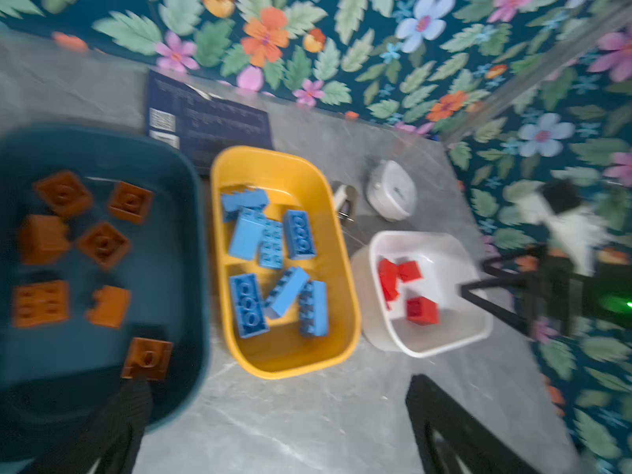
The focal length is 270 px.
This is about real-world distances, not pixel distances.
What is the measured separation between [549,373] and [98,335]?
2.802 ft

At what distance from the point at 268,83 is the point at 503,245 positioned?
671 mm

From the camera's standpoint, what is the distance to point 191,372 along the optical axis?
22.1cm

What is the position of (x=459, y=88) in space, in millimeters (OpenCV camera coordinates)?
(322, -319, 649)

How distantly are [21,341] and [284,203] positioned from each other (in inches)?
12.18

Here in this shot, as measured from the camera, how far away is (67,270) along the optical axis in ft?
0.736

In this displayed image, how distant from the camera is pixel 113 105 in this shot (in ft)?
1.007

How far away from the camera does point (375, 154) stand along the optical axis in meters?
0.601

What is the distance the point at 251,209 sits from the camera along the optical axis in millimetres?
328

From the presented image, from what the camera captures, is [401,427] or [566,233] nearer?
[566,233]

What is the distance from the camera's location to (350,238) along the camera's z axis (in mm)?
457

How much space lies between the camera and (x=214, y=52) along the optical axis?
394mm

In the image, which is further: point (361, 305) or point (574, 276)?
point (361, 305)

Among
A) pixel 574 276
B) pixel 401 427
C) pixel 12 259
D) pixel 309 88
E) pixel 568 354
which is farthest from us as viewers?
pixel 568 354

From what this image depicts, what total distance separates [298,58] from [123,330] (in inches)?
17.86

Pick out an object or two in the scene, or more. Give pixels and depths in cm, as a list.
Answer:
- teal tub (192, 246): 25.9 cm
- yellow tub (274, 157): 33.9 cm

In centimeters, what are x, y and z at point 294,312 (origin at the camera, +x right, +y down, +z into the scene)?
(-3.0, 9.2, 34.4)

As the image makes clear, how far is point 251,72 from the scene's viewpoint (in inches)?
17.36
